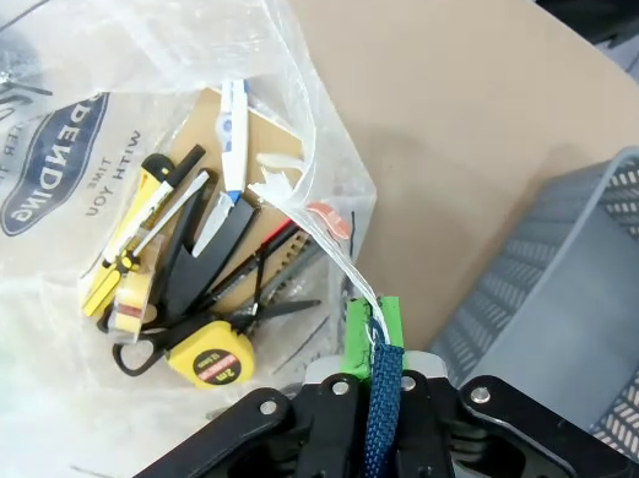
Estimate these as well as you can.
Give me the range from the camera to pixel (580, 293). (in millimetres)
~368 millimetres

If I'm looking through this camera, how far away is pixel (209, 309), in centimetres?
~38.2 centimetres

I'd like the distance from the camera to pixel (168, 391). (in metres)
~0.401 metres

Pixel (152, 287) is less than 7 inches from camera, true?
nope

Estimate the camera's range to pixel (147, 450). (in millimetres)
~412 millimetres

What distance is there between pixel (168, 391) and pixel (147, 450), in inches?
~3.3 inches

